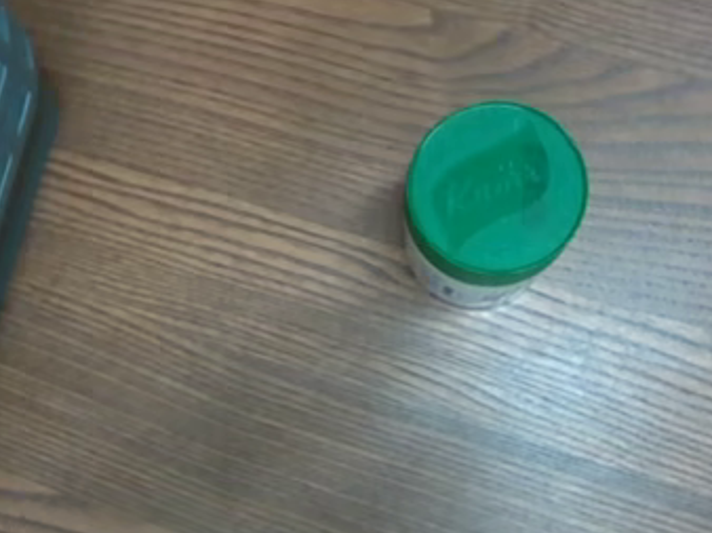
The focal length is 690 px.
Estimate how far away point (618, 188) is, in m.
0.327
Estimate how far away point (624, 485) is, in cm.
31.0
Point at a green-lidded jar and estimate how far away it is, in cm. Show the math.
Position in the image: (496, 192)
Opposite edges: (405, 204), (586, 204)
Size in the image = 586 - 405 = 181 px
Actual size: about 6.4 cm
Depth = focal length * actual size / size in the image = 690 * 6.4 / 181 = 24.4 cm
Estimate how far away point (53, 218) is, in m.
0.345
